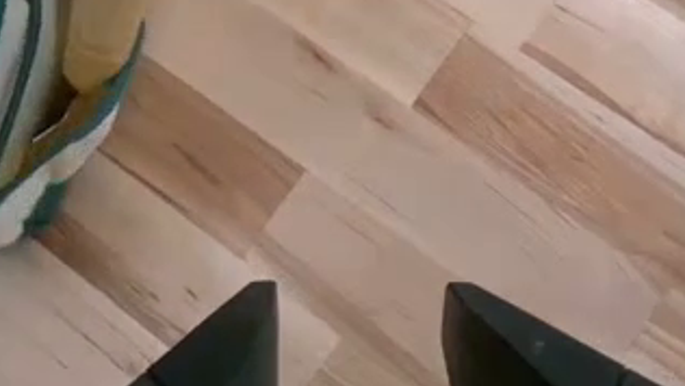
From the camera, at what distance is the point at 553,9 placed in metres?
0.285

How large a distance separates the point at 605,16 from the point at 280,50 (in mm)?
131

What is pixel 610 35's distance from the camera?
0.927 ft

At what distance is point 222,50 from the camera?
28.9cm

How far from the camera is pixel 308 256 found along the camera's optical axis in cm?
27.5

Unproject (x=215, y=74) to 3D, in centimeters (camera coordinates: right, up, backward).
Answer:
(-5.3, 4.9, -28.8)

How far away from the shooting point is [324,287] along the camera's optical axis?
27.3cm

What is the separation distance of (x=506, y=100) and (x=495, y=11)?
3.7cm

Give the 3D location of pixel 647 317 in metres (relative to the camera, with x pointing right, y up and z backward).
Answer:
(0.113, -0.046, -0.266)

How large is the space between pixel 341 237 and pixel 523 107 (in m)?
0.088

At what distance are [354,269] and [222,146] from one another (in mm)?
73

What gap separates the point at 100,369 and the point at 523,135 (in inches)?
7.47

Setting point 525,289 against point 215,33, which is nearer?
point 525,289

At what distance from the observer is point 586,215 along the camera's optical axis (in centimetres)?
27.3

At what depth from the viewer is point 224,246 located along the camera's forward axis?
277 mm

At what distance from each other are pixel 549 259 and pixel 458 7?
0.349ft

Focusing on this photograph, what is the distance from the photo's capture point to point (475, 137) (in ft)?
0.915

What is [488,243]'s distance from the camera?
27.3 centimetres

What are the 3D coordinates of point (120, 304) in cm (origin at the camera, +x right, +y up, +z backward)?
(-8.9, -4.4, -27.6)
